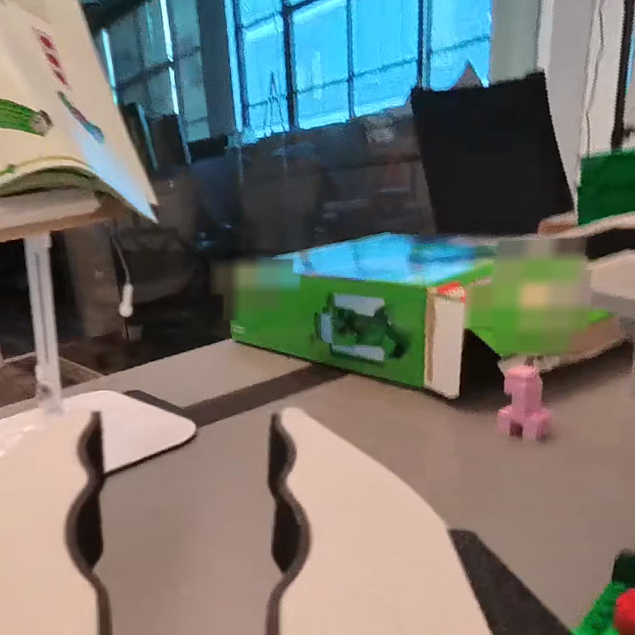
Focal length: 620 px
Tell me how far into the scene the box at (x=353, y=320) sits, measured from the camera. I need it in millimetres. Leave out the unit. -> 522
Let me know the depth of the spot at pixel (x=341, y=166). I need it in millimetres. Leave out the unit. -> 4416
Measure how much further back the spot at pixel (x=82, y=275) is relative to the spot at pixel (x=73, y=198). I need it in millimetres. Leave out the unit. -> 3390
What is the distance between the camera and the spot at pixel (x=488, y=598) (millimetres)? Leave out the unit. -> 82
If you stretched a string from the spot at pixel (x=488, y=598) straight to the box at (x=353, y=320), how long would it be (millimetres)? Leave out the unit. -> 441
